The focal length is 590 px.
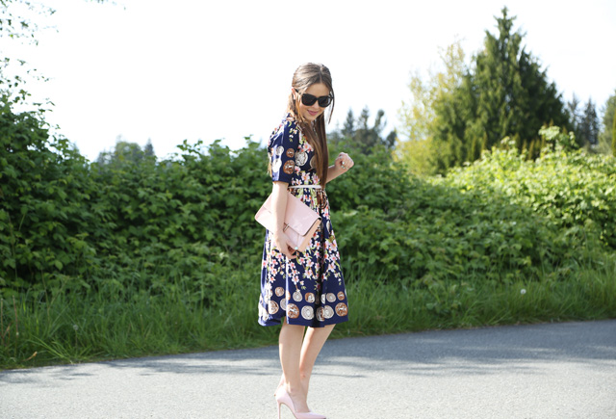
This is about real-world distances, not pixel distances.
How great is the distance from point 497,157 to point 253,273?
25.8ft

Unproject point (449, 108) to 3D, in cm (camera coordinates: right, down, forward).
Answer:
(658, -469, 2719)

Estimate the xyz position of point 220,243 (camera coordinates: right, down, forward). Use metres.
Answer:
(-1.08, 0.42, 7.29)

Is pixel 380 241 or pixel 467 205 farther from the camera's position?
pixel 467 205

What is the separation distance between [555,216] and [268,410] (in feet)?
22.9

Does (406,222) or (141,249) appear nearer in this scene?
(141,249)

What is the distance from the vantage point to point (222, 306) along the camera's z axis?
17.6ft

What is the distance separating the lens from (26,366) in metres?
4.25

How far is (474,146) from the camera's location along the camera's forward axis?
23.2m

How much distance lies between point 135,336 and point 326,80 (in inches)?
113

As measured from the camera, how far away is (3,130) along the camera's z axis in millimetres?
6293

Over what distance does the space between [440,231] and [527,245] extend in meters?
1.13

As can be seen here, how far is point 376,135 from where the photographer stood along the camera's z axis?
59.2 m

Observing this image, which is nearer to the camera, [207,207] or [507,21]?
[207,207]

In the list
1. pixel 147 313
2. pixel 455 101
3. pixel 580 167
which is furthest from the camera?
pixel 455 101

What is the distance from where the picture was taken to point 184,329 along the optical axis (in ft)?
16.2

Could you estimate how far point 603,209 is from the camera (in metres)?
8.81

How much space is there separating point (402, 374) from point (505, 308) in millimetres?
2311

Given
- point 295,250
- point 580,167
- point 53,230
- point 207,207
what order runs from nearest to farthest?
point 295,250 → point 53,230 → point 207,207 → point 580,167

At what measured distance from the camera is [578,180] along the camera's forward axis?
9.27 m

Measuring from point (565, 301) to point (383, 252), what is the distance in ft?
6.66

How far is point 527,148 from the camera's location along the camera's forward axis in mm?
23281

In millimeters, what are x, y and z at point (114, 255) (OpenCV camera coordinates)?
(-2216, 528, 6699)
